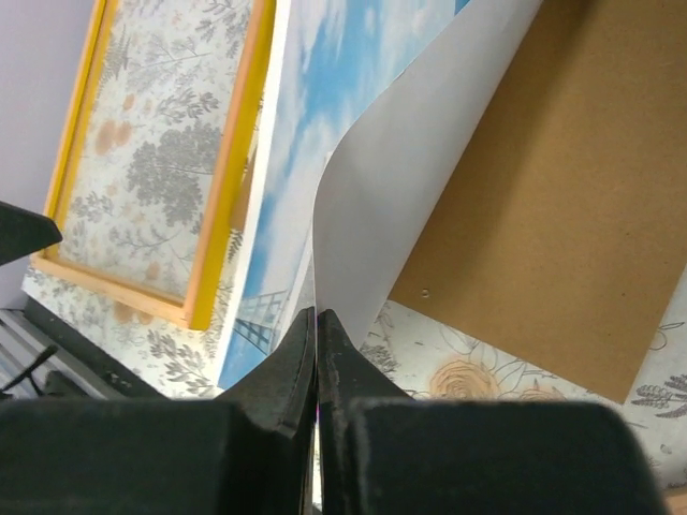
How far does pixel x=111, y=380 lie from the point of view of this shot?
46.2 centimetres
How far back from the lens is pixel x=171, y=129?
47.2 centimetres
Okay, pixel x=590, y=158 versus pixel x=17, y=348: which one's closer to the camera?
pixel x=590, y=158
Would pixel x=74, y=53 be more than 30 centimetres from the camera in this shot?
yes
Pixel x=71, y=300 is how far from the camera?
53.1 centimetres
